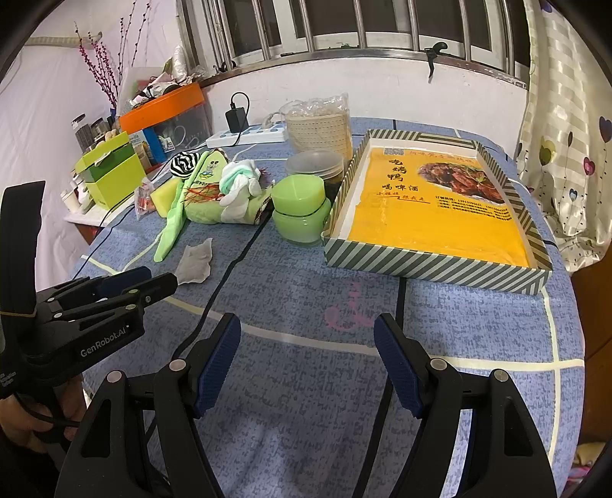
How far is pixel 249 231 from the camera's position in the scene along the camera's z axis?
27.7 centimetres

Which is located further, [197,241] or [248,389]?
[197,241]

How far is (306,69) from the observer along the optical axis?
49.6cm

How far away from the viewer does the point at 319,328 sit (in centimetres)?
17.4

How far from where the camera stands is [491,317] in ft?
0.485

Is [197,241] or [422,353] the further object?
[197,241]

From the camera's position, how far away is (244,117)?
1.771 ft

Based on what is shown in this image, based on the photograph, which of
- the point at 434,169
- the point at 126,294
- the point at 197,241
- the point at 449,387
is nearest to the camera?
the point at 449,387

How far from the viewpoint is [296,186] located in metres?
0.217

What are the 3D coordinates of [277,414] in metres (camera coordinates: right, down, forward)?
(-0.018, 0.103, 0.130)

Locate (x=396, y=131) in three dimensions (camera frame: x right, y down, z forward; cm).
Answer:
(17.6, -23.8, 37.9)

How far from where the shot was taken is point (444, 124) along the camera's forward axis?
470mm

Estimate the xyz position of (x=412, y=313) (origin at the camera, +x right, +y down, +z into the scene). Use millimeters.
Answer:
(87, 45, 171)

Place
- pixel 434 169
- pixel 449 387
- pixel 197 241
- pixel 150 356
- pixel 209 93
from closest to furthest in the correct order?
pixel 449 387
pixel 150 356
pixel 197 241
pixel 434 169
pixel 209 93

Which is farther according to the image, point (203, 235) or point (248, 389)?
point (203, 235)

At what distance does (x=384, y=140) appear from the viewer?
392 millimetres

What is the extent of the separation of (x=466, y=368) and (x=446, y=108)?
61.5 cm

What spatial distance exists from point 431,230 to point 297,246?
145mm

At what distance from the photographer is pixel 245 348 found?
171 mm

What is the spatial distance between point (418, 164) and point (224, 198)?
11.66 inches

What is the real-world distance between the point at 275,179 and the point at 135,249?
0.813 feet

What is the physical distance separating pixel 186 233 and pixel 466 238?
347 mm

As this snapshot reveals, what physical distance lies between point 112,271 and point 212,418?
28.2 cm
